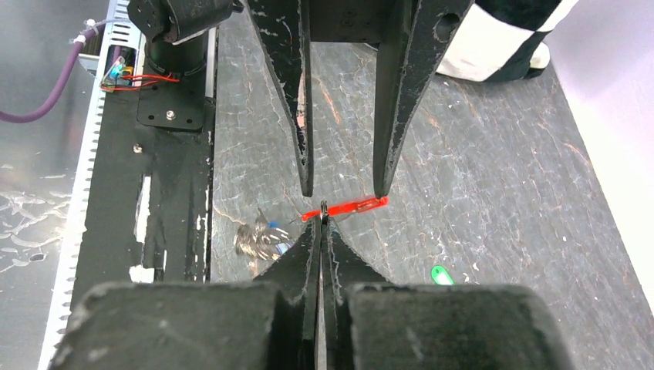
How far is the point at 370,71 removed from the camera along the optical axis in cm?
52.7

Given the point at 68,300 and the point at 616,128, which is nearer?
the point at 68,300

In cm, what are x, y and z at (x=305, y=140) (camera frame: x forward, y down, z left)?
(13.8, -1.9, 0.8)

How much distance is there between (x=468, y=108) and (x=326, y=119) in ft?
0.899

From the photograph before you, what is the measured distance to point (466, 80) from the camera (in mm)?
601

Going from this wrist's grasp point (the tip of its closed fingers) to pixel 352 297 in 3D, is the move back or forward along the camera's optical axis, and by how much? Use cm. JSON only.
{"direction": "back", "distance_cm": 11.4}

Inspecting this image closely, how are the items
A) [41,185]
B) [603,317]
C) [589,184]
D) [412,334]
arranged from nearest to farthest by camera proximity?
[412,334] < [41,185] < [603,317] < [589,184]

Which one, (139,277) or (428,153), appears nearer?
(139,277)

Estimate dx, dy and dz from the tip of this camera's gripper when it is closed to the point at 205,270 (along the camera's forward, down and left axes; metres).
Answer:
(0.195, 0.070, 0.122)

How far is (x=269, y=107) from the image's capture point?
440 mm

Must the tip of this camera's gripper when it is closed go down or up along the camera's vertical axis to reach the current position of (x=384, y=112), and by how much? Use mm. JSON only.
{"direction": "up", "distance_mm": 48}

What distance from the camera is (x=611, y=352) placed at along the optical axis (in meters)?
0.490

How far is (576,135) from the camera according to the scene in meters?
0.661

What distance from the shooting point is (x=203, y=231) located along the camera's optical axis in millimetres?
357

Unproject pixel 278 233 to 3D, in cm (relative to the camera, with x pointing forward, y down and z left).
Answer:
(38.3, 5.5, 5.3)

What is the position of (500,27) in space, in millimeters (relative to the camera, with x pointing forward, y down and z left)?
(472, -227, -250)

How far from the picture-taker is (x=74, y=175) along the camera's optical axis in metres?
0.331

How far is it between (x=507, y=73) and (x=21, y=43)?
680 mm

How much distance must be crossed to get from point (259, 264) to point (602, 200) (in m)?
0.643

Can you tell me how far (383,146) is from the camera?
145 millimetres

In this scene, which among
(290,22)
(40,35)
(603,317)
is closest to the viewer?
(290,22)

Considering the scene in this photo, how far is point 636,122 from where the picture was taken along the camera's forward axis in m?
0.607

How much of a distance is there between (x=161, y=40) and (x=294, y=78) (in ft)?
0.949

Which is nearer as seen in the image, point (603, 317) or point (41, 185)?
point (41, 185)

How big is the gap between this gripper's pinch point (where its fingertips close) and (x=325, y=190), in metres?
0.275

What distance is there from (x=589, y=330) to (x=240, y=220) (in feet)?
1.748

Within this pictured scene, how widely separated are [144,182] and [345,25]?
28.8cm
